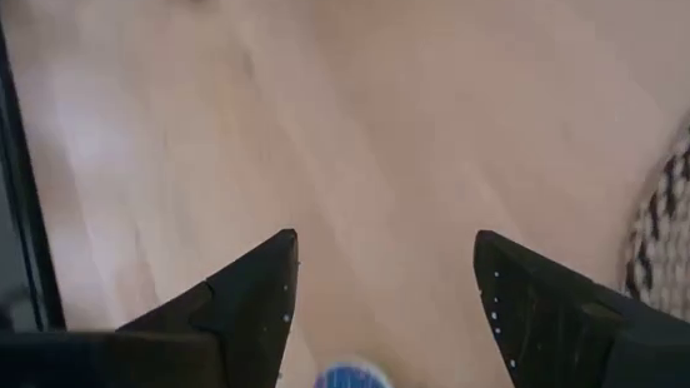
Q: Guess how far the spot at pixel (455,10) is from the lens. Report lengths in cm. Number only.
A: 25.1
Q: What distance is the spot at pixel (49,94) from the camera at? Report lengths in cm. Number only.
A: 38.5
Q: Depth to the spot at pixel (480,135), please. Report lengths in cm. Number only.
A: 23.2
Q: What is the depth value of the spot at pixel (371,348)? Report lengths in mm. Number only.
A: 233
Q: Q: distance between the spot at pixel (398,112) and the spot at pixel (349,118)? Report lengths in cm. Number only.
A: 3.3
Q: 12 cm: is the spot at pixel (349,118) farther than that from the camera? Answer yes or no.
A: Yes.
